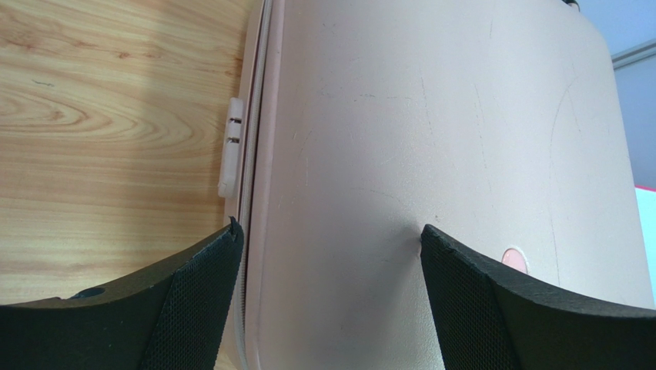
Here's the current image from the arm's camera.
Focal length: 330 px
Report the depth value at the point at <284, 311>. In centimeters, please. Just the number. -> 13.2
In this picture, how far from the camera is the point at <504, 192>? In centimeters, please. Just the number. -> 18.5
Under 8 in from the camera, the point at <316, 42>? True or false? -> true
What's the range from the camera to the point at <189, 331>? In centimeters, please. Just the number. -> 9.4
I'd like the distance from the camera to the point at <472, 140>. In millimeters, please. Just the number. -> 182
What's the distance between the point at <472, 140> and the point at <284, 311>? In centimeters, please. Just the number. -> 13.2
